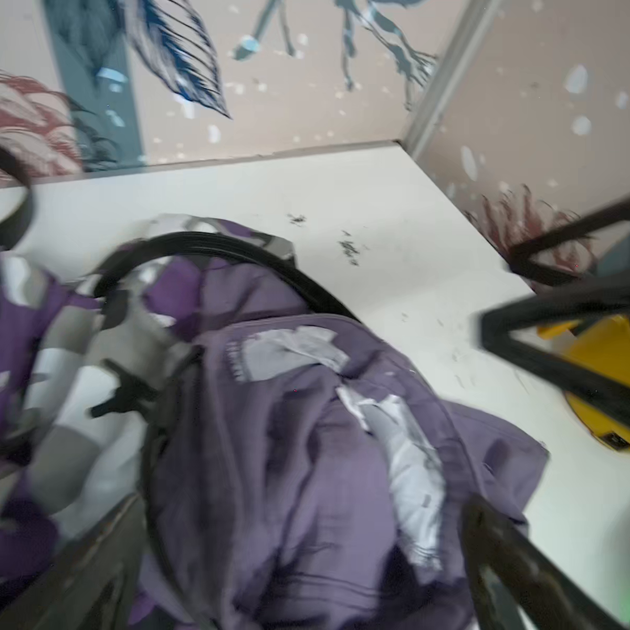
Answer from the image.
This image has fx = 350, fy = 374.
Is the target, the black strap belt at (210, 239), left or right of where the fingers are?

left

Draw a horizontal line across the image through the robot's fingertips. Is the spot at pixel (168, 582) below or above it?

below

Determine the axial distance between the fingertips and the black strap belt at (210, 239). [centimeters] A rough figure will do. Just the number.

29

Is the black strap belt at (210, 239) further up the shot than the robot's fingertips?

yes

